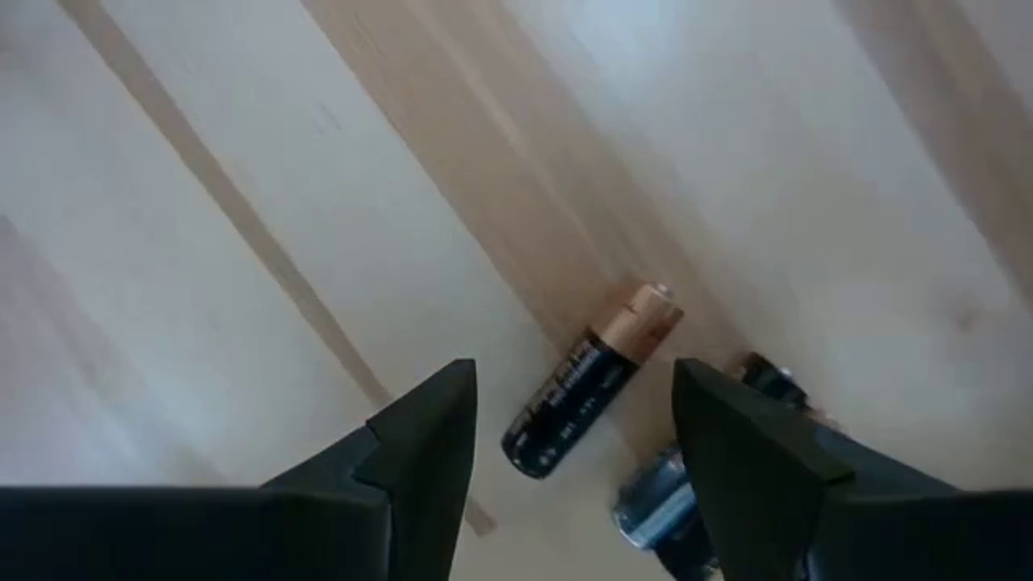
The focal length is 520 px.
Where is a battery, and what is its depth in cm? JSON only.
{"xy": [622, 338], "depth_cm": 10.9}
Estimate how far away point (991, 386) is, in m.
0.11
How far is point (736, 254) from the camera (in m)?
0.11
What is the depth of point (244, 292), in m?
0.12
